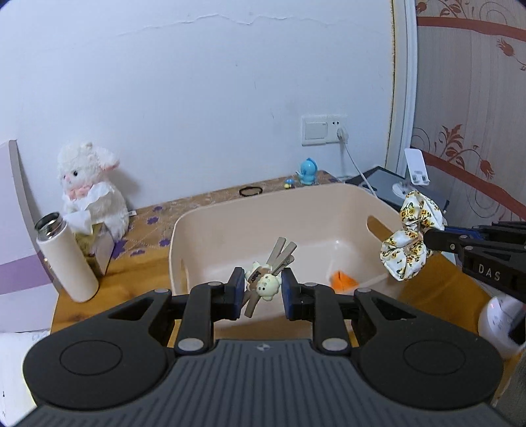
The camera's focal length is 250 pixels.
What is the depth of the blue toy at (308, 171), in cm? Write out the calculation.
Actual size ≈ 5.7 cm
Edges: (298, 176), (317, 168)
Apparent size = √((317 − 298)² + (176 − 168)²) = 21 px
Depth = focal length × actual size / apparent size = 250 × 5.7 / 21 = 67.9 cm
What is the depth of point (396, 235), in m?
0.214
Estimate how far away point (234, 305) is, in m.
0.101
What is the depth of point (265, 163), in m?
0.682
